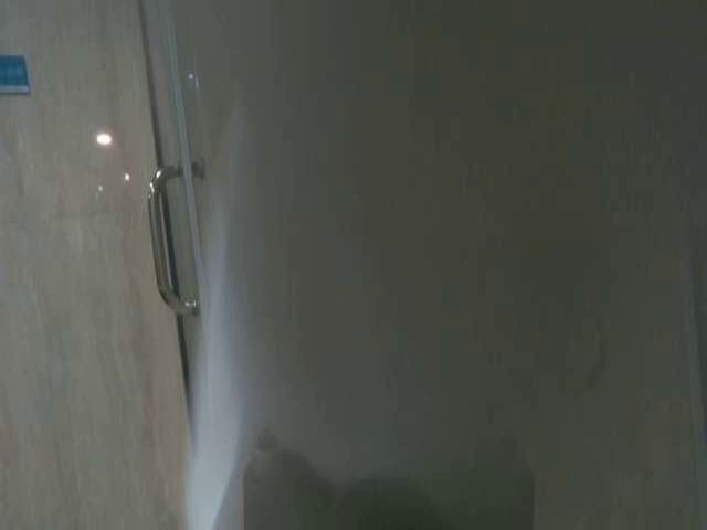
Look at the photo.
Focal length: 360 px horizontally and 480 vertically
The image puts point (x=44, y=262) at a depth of sixty-four centimetres.
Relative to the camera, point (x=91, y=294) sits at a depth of sixty-seven centimetres.
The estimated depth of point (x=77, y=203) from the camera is sixty-five centimetres.
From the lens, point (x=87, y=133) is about sixty-five centimetres away.
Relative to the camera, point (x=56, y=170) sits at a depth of sixty-four centimetres.
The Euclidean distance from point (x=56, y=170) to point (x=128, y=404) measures thirty-five centimetres.
